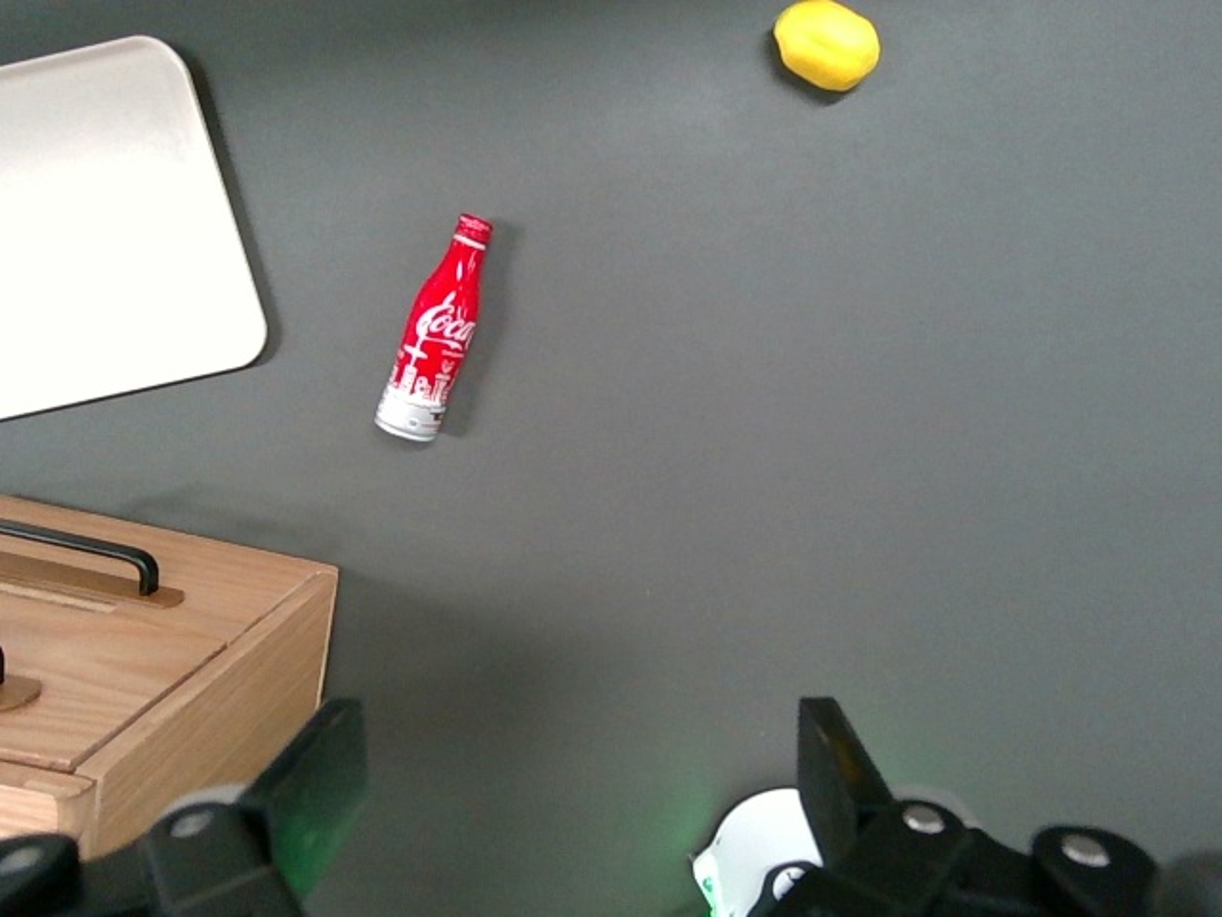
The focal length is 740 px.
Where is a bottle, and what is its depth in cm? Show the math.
Position in the image: (443, 316)
Edge pixels: (400, 437), (478, 219)
Size in pixels = √((478 − 400)² + (437 − 219)²) = 232 px
Physical size ≈ 18.8 cm
Depth = focal length × physical size / size in pixels = 740 × 18.8 / 232 = 60.0 cm
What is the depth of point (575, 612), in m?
0.686
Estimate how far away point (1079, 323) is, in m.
0.637
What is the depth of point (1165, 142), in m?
0.609
